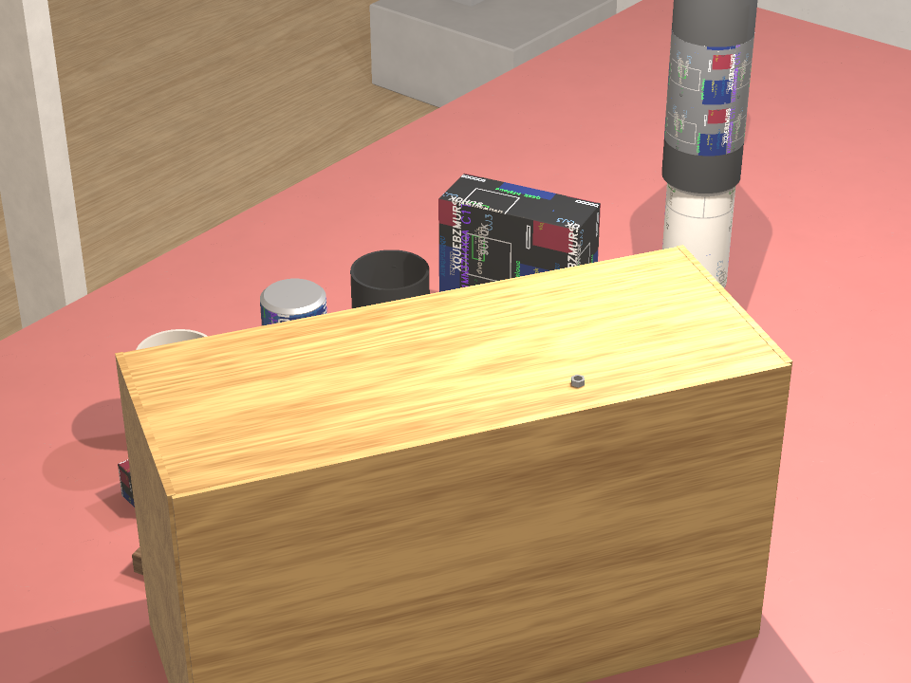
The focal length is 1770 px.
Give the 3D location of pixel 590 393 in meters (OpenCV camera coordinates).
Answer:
(0.102, 0.039, 1.338)

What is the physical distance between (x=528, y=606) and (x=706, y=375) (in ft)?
0.77

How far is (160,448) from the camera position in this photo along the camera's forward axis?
50.41 inches

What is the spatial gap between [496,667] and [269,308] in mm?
485

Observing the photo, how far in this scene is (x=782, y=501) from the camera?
168.0cm

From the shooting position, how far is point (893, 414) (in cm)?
179.9

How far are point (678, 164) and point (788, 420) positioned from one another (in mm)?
300

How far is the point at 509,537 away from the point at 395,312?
209 millimetres

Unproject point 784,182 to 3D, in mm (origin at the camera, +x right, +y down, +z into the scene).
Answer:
(412, -199, 2218)

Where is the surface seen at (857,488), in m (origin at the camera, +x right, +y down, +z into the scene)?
(0.385, 0.141, 1.697)

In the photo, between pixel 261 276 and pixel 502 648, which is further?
pixel 261 276

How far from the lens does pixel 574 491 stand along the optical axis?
1.36 meters

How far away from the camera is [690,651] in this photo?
4.928 ft

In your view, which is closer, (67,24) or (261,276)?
(261,276)

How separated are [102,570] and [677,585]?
0.52 meters

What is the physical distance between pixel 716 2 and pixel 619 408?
0.45 metres

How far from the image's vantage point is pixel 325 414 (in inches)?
51.79

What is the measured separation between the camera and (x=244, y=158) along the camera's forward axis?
389.2 centimetres

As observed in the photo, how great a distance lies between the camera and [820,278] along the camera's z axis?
202.3cm

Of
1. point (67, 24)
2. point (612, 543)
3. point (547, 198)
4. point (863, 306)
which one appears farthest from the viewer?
point (67, 24)

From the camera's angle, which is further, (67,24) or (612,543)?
(67,24)

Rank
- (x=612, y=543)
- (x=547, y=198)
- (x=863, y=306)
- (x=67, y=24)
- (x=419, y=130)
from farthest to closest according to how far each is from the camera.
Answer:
(x=67, y=24), (x=419, y=130), (x=863, y=306), (x=547, y=198), (x=612, y=543)

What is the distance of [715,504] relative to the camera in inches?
55.90
